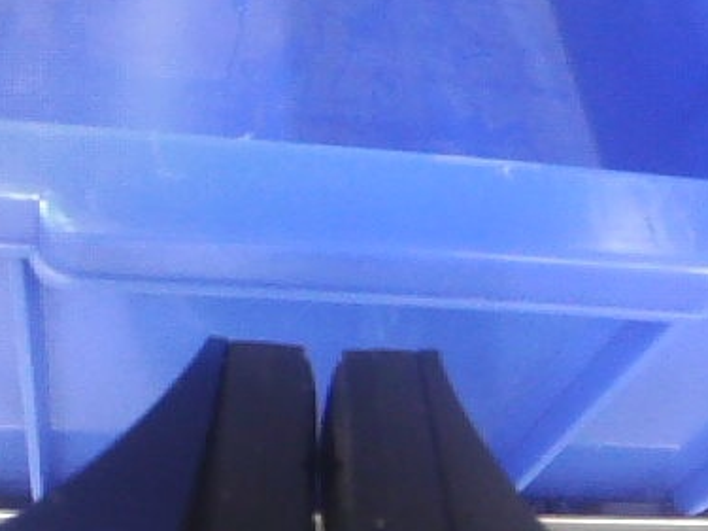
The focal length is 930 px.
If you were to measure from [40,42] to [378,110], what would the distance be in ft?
0.495

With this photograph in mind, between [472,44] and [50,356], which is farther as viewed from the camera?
[472,44]

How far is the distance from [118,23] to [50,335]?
252 millimetres

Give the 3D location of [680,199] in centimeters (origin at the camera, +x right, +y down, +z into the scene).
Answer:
(6.1, -1.3, 17.8)

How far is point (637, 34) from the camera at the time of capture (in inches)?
15.96

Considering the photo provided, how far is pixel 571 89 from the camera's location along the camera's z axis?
1.491 ft

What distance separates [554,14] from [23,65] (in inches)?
10.56

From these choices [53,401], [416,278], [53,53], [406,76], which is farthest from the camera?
[406,76]

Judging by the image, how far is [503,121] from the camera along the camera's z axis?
0.431 meters

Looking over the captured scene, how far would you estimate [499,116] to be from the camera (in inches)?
17.02

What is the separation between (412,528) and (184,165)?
0.286ft

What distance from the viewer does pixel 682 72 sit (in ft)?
1.221

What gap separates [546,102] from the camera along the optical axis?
44.5 cm

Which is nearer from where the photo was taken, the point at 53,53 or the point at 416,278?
the point at 416,278

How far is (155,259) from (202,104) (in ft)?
0.834

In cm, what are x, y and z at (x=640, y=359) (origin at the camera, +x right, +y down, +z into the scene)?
(6.4, 2.1, 21.5)

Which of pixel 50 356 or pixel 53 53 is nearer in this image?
pixel 50 356

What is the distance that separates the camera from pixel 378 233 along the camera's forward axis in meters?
0.156

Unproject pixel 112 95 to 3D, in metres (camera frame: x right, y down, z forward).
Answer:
(-0.102, -0.071, 0.383)

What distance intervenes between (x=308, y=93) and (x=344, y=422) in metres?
0.326

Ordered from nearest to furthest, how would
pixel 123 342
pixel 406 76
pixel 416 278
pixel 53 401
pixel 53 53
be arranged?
pixel 416 278
pixel 123 342
pixel 53 401
pixel 53 53
pixel 406 76

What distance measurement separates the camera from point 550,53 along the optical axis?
1.533 feet

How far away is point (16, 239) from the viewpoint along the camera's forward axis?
5.90 inches
